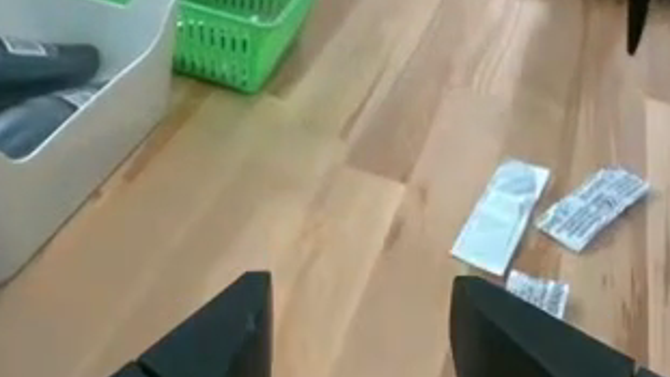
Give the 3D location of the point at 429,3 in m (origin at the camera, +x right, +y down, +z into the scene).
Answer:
(0.076, -0.151, 0.575)

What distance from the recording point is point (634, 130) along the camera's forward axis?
47.1 cm

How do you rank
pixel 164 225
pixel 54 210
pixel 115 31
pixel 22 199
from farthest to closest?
pixel 115 31 → pixel 164 225 → pixel 54 210 → pixel 22 199

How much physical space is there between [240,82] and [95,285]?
0.171m

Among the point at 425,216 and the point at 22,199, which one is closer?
the point at 22,199

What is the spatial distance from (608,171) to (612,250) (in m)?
0.069

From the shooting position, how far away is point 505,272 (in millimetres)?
355

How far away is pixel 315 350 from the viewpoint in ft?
0.994

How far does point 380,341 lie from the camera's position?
311 millimetres

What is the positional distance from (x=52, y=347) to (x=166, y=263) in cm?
6.5

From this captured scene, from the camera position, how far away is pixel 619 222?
395 mm

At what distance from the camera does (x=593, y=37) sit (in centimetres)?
56.7

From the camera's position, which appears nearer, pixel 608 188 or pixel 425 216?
pixel 425 216

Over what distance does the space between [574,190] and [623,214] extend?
0.097ft

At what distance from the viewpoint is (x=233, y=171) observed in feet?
1.261

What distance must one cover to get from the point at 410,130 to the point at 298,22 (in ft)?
0.349

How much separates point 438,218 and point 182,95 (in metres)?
0.176

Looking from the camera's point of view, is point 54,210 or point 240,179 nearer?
point 54,210

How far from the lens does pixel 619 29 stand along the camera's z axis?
0.583 meters

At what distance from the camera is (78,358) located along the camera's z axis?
0.282 m

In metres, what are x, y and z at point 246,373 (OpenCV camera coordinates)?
(-0.010, 0.021, 0.080)

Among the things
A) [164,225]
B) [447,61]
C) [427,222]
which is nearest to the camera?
[164,225]

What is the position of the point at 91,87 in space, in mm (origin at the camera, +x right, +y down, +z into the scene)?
(-133, -55, 374)
